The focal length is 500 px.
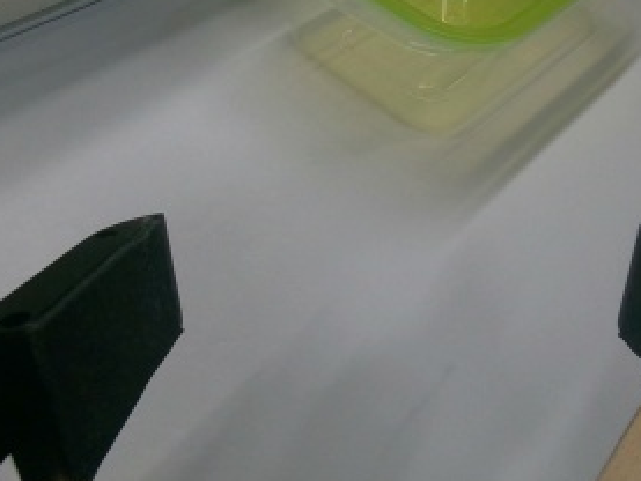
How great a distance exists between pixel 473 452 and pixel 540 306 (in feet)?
0.16

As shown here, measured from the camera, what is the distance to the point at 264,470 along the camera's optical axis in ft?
0.40

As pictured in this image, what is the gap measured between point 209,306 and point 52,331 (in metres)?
0.08

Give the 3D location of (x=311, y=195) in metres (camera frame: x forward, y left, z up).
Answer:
(0.168, 0.003, 0.015)

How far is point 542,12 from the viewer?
15.0 centimetres

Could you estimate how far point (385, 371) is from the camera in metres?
0.13

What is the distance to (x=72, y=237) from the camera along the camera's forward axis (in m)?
0.16

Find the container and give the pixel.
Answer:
(454, 26)

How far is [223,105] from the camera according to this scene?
0.19 metres

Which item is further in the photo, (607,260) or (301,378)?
(607,260)

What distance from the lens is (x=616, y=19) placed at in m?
0.23

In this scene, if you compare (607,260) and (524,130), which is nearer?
(607,260)

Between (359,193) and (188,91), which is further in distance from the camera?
(188,91)

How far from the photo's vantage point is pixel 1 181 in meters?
0.17

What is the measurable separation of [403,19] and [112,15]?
13.6cm

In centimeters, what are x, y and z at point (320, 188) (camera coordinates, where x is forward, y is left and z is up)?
(17.0, 0.0, 1.7)

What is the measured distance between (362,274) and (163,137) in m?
0.09

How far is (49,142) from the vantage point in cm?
18.0
